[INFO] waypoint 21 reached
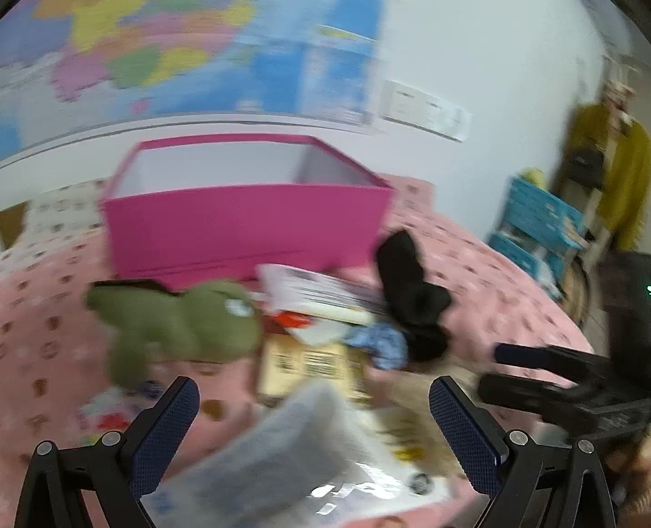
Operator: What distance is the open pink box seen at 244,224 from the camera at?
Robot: around 23.6 centimetres
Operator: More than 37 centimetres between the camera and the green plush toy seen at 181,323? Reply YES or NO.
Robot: NO
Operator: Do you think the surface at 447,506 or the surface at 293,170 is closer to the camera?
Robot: the surface at 447,506
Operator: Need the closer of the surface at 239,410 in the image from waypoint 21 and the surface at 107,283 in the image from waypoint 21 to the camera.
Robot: the surface at 107,283 in the image from waypoint 21
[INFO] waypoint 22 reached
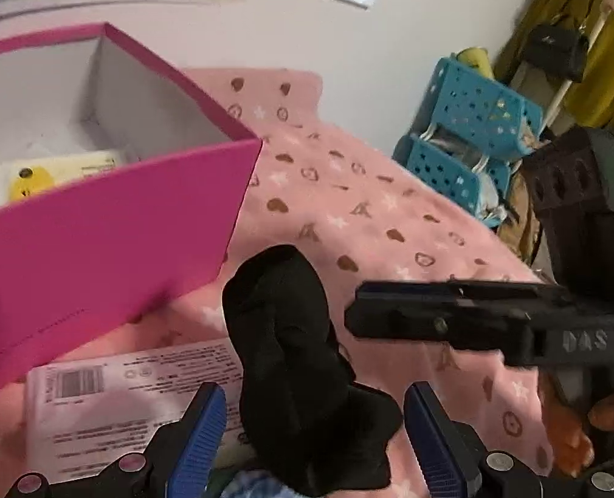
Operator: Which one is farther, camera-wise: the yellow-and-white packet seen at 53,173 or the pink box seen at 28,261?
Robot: the yellow-and-white packet
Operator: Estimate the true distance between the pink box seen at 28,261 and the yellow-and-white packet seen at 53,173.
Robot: around 14.4 centimetres
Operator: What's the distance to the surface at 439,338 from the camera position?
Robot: around 13.9 centimetres
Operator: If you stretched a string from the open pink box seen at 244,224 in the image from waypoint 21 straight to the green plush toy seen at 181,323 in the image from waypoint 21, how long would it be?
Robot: around 11.1 centimetres
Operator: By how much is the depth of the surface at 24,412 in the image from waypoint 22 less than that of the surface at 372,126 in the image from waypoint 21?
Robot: 38.3 centimetres
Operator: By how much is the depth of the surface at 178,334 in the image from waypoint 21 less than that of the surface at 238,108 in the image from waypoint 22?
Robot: 29.7 centimetres
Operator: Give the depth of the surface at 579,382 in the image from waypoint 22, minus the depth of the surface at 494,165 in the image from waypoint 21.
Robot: -55.5 centimetres
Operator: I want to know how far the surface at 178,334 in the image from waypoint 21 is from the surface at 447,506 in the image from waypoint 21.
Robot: around 20.2 centimetres
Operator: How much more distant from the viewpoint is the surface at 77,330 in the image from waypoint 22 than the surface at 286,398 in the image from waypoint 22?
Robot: around 4.3 centimetres
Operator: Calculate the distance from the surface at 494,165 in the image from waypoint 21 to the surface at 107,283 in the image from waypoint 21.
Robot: around 91.5 centimetres
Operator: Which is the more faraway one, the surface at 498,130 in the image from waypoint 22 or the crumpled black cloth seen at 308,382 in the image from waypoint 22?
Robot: the surface at 498,130 in the image from waypoint 22
